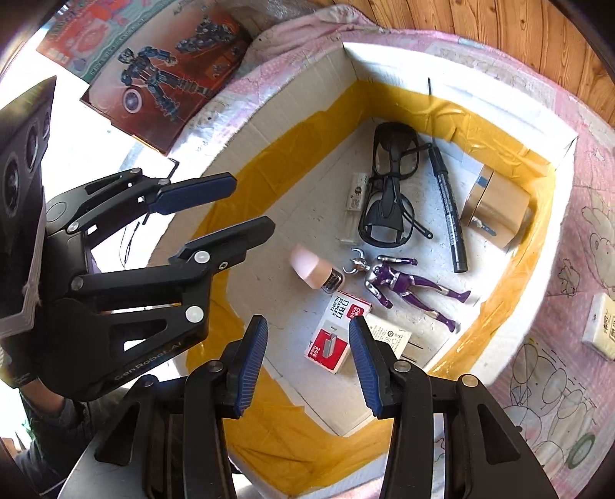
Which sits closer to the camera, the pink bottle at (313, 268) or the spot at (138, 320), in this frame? spot at (138, 320)
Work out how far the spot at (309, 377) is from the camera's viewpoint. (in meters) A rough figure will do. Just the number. 0.20
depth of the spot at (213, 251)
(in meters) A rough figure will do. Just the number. 0.11
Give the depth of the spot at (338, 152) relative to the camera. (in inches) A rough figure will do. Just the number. 10
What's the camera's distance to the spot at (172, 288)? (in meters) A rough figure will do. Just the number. 0.09
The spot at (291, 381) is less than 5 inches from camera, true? Nope
